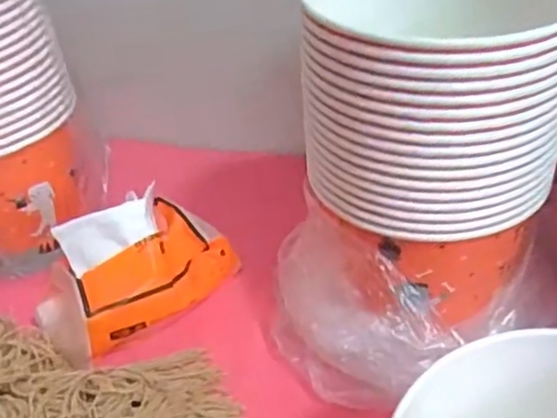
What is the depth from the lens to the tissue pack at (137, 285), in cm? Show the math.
Edge pixels: (36, 323), (212, 226)
Actual size across the line of sight ≈ 15.9 cm
Size in the image = sqrt((212 - 36)^2 + (323 - 226)^2) = 201 px
Focal length ≈ 630 px
Distance = focal length * actual size / size in the image = 630 * 15.9 / 201 = 49.8 cm
